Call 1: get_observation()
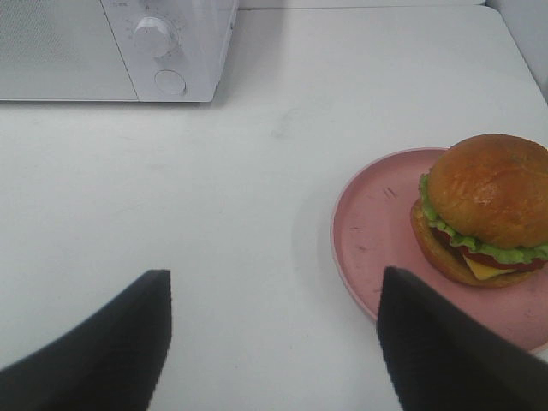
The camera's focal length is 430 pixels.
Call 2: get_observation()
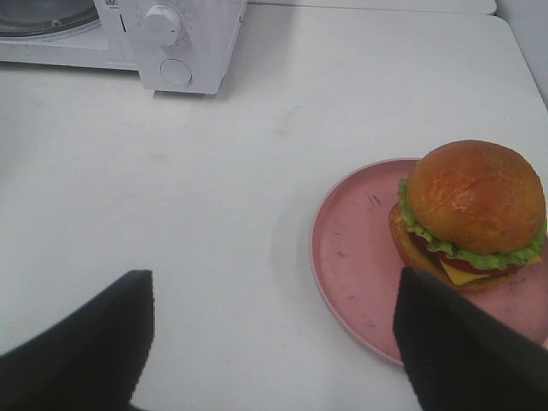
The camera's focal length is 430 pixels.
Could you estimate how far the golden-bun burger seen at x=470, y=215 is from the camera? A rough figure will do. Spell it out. twenty-nine centimetres
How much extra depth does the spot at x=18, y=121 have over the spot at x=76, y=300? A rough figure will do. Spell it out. fourteen centimetres
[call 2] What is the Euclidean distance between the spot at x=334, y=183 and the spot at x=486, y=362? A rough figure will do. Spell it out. thirty-seven centimetres
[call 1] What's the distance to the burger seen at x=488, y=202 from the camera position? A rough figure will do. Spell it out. thirty-one centimetres
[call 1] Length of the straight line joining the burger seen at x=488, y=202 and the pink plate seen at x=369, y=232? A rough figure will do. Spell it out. twelve centimetres
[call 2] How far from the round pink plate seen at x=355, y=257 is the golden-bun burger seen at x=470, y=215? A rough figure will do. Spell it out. twelve centimetres
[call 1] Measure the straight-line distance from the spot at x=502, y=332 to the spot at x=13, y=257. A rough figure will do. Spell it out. forty-three centimetres
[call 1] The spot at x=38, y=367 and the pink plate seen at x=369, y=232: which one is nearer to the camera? the spot at x=38, y=367
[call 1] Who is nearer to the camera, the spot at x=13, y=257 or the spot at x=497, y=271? the spot at x=497, y=271
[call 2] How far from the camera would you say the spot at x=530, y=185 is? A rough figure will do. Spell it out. twenty-nine centimetres
